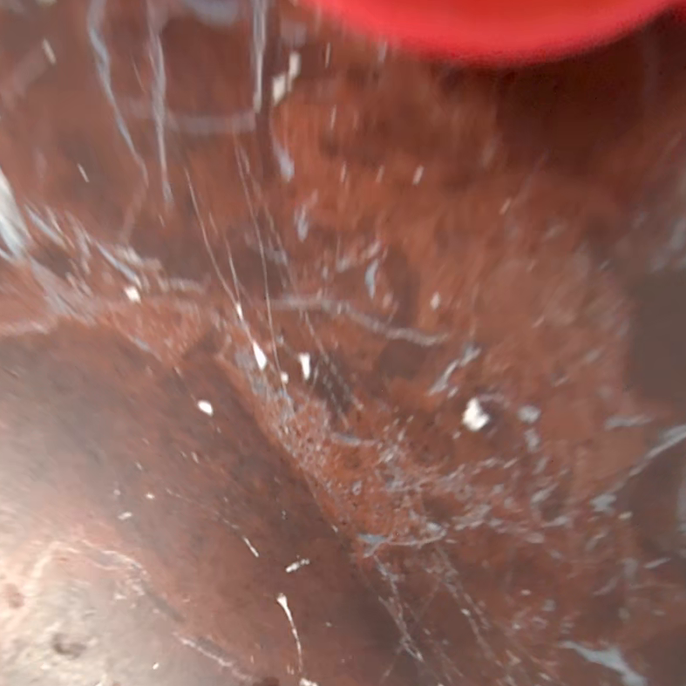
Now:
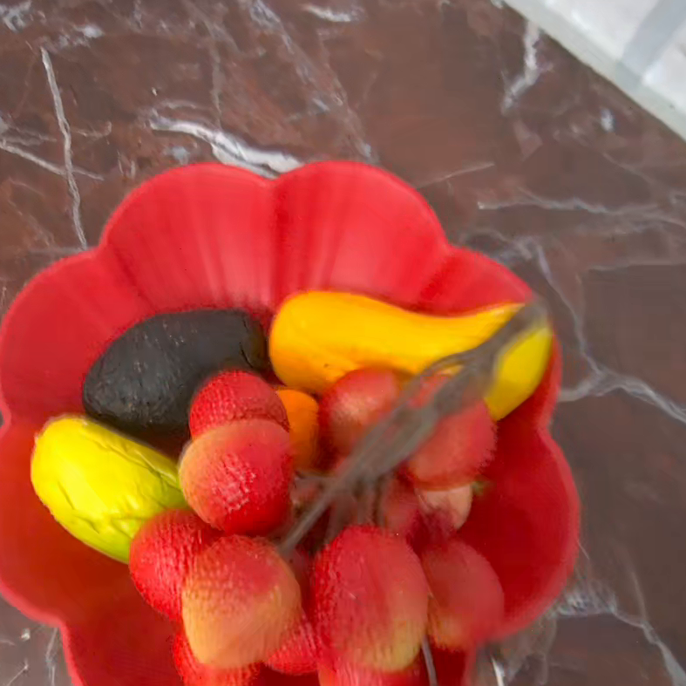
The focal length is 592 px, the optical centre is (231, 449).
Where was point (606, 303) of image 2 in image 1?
out of view
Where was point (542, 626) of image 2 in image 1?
out of view
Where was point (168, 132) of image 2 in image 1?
out of view
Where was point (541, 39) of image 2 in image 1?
out of view
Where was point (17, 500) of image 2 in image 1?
out of view
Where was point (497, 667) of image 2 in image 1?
out of view
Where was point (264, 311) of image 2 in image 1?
out of view
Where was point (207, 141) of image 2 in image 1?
out of view
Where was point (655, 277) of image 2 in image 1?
out of view
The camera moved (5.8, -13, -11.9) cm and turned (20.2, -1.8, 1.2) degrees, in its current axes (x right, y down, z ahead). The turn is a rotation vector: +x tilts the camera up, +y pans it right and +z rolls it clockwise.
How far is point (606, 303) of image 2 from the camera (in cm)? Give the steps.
Same point in image 1: out of view, so can't triangulate
Depth by eye ≈ 31.2 cm
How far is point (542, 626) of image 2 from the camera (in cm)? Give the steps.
Same point in image 1: out of view, so can't triangulate
Depth by eye ≈ 27.3 cm
